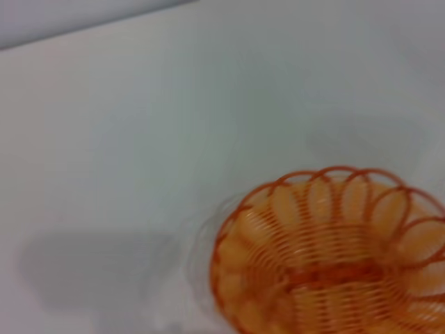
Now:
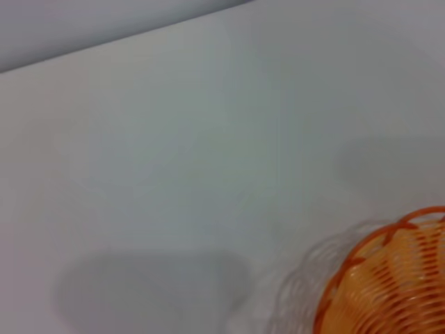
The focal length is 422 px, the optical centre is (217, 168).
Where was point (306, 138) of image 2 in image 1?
[226, 118]
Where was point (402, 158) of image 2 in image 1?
[297, 136]
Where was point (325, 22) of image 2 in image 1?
[248, 23]
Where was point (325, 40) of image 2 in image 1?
[246, 39]
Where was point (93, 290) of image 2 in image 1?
[55, 233]
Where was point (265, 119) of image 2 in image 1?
[195, 103]
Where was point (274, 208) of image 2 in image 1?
[197, 172]
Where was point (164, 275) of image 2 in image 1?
[111, 221]
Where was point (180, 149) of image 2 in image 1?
[125, 126]
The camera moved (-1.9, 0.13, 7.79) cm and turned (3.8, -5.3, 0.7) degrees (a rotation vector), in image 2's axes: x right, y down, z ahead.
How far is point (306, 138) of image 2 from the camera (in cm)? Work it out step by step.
In image 1: (226, 118)
Lens distortion: small
Without the rotation = (226, 118) rotated by (-3.8, 5.3, -0.7) degrees = (265, 146)
Disparity in x = 265 - 306 = -41 px
Pixels from centre = 265 - 217 = 48 px
Depth = (focal length · move right - pixels from centre · move ahead) / disparity = (422 · (-1.9) - 48 · 7.79) / (-41) = (-801.8 - 373.92) / (-41) = -1175.72 / (-41) = 28.7 cm
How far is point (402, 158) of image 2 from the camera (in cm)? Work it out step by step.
In image 1: (297, 136)
Lens distortion: small
Without the rotation = (297, 136) rotated by (-3.8, 5.3, -0.7) degrees = (338, 162)
Disparity in x = 338 - 402 = -64 px
Pixels from centre = 338 - 217 = 121 px
Depth = (focal length · move right - pixels from centre · move ahead) / disparity = (422 · (-1.9) - 121 · 7.79) / (-64) = (-801.8 - 942.59) / (-64) = -1744.39 / (-64) = 27.3 cm
